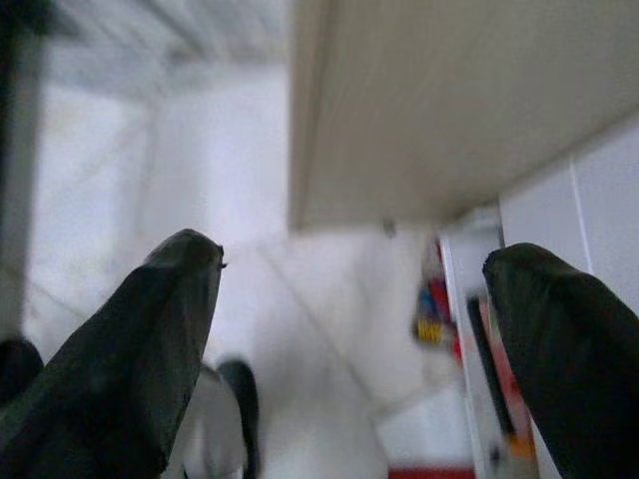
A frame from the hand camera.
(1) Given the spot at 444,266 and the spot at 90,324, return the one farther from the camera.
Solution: The spot at 444,266
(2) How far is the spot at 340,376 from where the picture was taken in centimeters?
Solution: 63 centimeters
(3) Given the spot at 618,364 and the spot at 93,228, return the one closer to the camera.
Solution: The spot at 618,364
